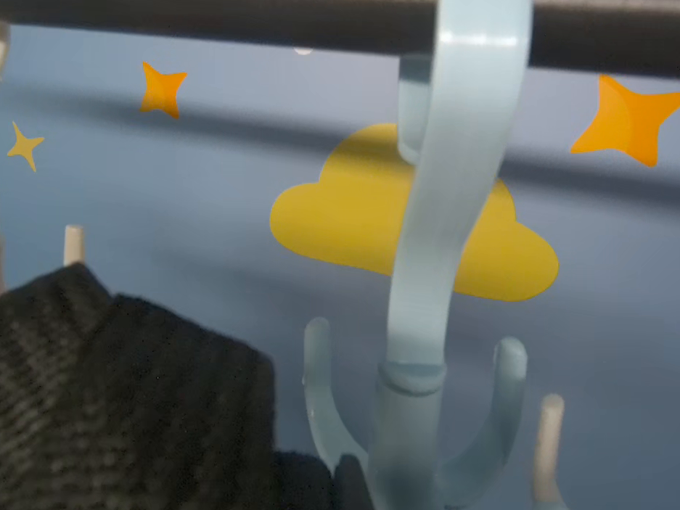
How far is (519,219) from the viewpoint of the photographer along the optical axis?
41.7 cm

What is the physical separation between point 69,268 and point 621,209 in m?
0.42

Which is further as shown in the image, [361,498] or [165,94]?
[165,94]

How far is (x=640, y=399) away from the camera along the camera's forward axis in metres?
0.43

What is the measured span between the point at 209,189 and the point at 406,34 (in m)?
0.44

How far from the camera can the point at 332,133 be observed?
44.3 centimetres

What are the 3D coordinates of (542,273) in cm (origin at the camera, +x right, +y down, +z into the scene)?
(17.0, 1.3, 42.5)

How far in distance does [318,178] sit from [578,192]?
0.722 feet

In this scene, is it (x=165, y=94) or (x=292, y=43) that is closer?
(x=292, y=43)

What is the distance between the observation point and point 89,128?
0.52m

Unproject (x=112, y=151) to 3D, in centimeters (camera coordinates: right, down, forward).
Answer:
(-25.3, -10.8, 52.1)

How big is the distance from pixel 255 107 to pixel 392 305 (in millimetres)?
390

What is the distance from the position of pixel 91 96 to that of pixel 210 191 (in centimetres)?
16.8

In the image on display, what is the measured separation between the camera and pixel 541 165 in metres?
0.40

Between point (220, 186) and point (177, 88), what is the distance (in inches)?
3.98

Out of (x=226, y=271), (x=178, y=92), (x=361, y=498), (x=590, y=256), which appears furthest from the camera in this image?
(x=226, y=271)

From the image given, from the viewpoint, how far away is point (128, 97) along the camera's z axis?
495mm

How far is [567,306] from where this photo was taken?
0.43 m

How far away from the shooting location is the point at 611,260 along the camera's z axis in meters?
0.41

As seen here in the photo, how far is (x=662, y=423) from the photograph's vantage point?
0.43 m

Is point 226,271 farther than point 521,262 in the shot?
Yes

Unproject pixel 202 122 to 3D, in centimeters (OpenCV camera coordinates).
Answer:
(-14.0, -12.6, 47.9)

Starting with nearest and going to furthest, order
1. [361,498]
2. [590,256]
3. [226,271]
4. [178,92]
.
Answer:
[361,498] → [590,256] → [178,92] → [226,271]
